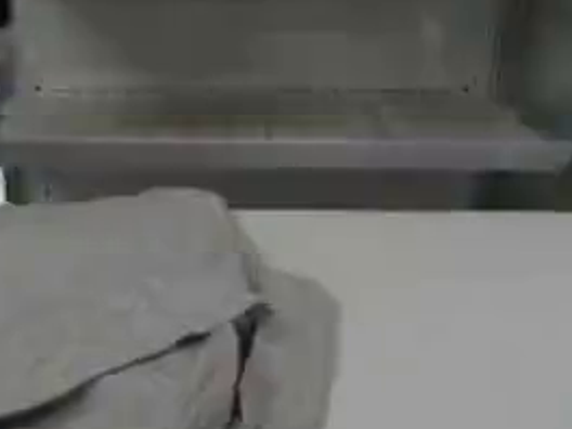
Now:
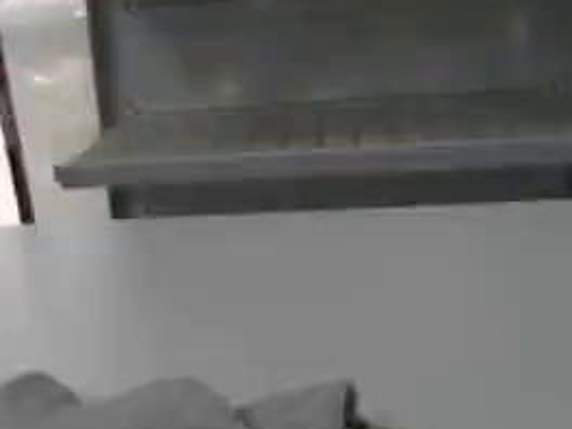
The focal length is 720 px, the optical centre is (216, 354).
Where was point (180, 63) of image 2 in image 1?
[88, 38]
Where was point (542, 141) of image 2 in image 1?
[456, 146]
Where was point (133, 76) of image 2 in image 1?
[36, 49]
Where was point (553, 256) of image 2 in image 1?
[479, 275]
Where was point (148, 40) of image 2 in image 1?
[53, 10]
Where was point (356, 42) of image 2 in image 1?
[273, 30]
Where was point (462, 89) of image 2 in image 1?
[377, 87]
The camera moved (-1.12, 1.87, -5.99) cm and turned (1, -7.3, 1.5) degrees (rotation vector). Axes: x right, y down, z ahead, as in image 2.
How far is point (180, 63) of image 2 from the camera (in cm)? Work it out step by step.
Match in image 1: (88, 38)
Lens distortion: small
Corrected for the turn = (88, 38) rotated by (-1, 7.3, -1.5) degrees = (174, 60)
Disparity in x = 174 - 180 = -6 px, too small to triangulate
Depth by eye: about 140.4 cm
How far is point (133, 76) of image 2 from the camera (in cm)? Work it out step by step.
Match in image 1: (36, 49)
Lens distortion: small
Corrected for the turn = (36, 49) rotated by (-1, 7.3, -1.5) degrees = (124, 74)
Disparity in x = 124 - 133 = -9 px, too small to triangulate
Depth by eye: about 142.9 cm
